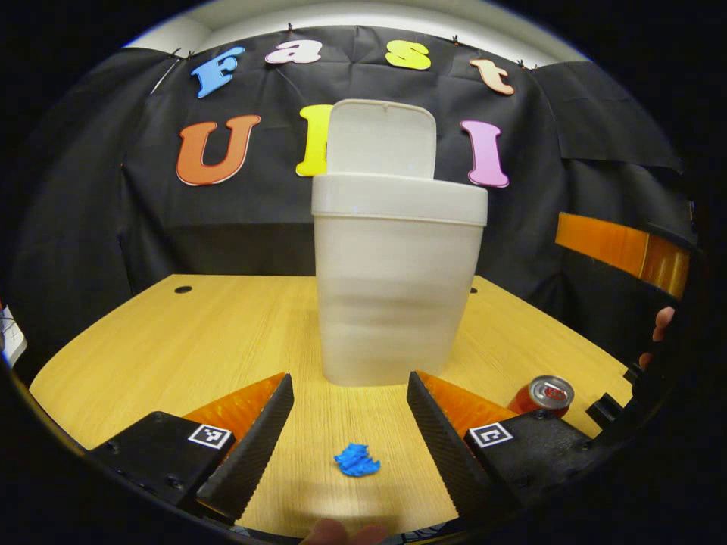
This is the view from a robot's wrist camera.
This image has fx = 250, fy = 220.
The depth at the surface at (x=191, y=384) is 226 mm.
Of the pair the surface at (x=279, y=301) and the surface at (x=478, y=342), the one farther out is the surface at (x=279, y=301).
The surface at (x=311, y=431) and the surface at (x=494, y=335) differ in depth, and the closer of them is the surface at (x=311, y=431).
